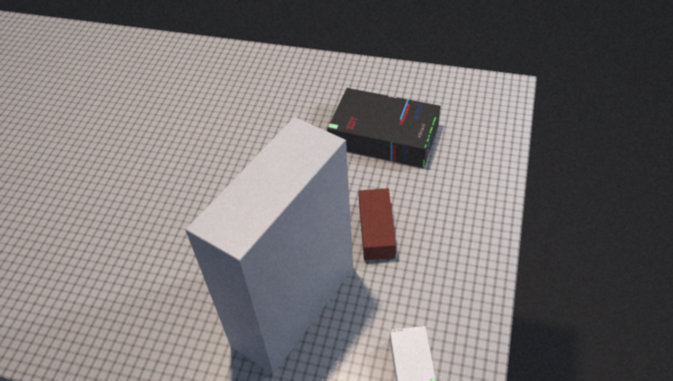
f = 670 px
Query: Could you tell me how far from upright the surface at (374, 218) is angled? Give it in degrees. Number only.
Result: 90
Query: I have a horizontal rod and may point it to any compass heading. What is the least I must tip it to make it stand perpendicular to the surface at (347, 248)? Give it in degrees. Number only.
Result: 0
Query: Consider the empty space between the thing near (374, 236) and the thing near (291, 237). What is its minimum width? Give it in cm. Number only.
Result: 1.7
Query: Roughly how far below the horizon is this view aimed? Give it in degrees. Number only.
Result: 51
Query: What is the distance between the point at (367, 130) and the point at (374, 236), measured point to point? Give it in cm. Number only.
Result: 17.6
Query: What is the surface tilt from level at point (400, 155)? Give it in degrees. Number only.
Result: 90
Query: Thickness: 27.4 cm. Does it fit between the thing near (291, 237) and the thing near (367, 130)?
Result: No.
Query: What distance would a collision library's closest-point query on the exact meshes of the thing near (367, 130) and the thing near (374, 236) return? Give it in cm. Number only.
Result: 7.1
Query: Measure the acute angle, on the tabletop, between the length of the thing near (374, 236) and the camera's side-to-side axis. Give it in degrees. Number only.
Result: 87
